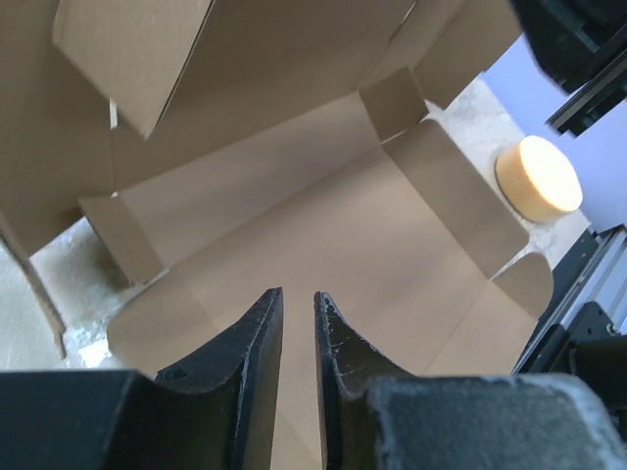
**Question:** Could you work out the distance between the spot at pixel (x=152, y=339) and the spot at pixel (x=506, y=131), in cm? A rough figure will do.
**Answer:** 52 cm

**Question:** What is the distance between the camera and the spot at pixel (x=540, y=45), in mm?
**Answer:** 166 mm

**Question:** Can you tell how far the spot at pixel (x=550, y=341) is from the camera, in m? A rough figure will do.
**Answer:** 0.39 m

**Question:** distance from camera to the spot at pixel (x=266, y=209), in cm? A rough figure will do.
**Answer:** 31 cm

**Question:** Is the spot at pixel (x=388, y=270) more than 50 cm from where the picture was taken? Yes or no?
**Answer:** No

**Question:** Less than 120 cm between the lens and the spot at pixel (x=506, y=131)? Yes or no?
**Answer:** Yes

